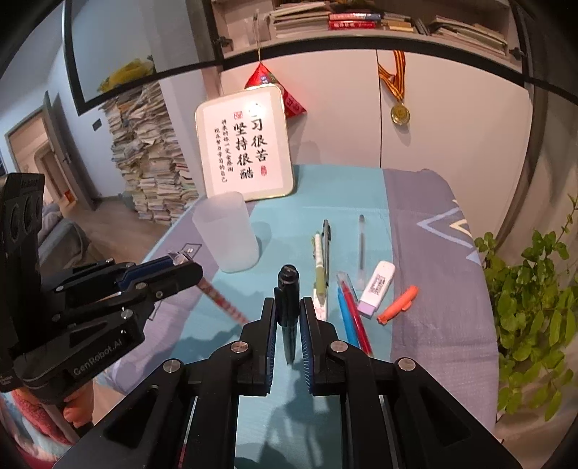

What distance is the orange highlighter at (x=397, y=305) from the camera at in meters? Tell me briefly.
Somewhere near 0.229 meters.
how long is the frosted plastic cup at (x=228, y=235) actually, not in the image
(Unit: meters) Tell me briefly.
0.115 meters.
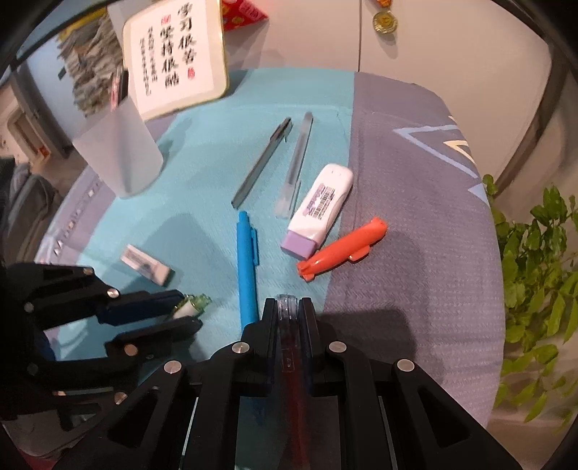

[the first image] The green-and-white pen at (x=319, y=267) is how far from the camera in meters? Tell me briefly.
I'd estimate 0.282 meters.
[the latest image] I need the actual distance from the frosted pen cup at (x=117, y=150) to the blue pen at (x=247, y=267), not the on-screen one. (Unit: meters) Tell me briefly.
Looks like 0.169 meters.
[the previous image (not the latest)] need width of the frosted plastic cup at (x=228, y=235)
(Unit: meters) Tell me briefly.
0.069 meters
